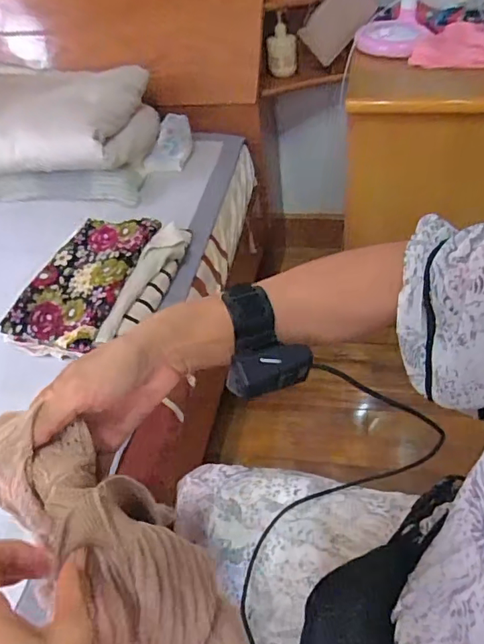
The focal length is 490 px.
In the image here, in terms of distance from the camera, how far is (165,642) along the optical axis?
418mm

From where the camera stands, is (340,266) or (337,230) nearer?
(340,266)

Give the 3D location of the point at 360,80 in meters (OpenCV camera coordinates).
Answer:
(0.253, -0.498, 1.057)

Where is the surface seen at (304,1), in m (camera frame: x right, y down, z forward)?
(0.158, -0.768, 1.259)

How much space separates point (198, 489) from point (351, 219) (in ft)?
2.587

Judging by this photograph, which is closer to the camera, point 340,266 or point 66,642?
point 66,642

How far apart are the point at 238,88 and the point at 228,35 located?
117 millimetres

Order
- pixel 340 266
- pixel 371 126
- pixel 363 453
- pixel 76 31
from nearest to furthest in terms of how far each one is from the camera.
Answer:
pixel 340 266 < pixel 371 126 < pixel 363 453 < pixel 76 31

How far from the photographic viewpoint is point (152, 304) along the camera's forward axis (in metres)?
0.876

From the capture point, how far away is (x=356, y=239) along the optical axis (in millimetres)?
1239

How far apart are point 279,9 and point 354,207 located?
1.727 feet

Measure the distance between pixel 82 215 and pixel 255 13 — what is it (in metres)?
0.650

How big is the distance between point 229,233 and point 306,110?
1.615ft

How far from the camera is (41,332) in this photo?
2.606 ft

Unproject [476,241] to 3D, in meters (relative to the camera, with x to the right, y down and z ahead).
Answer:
(0.178, -0.060, 0.363)

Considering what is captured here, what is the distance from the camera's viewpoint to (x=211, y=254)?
42.01 inches

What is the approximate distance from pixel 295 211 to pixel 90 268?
94.1cm

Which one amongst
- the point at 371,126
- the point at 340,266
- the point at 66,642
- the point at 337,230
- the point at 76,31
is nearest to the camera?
the point at 66,642

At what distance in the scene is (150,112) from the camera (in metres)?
1.238

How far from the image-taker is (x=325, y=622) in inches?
16.23

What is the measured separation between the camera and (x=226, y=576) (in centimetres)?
60.9

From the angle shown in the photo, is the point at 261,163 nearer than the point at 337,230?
Yes

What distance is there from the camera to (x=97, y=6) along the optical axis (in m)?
1.310
